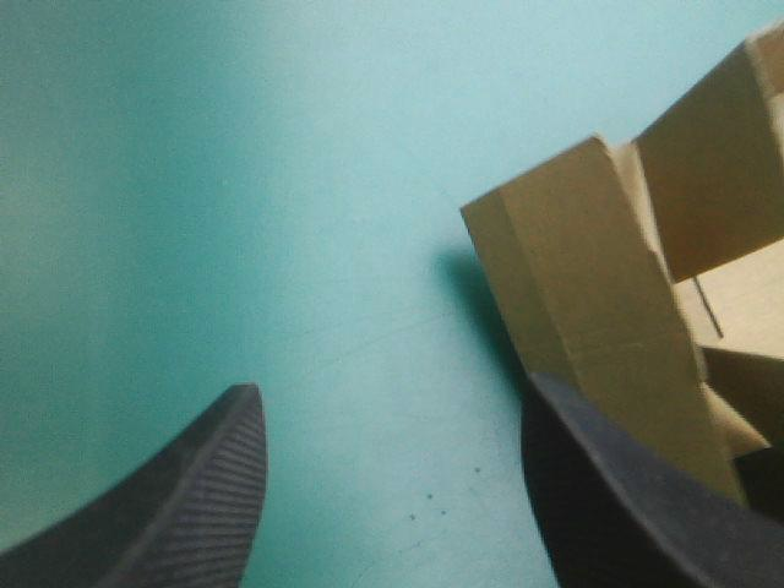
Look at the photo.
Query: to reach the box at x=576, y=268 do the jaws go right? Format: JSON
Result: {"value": true}
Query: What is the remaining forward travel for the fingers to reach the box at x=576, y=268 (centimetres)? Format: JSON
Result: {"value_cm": 16.4}
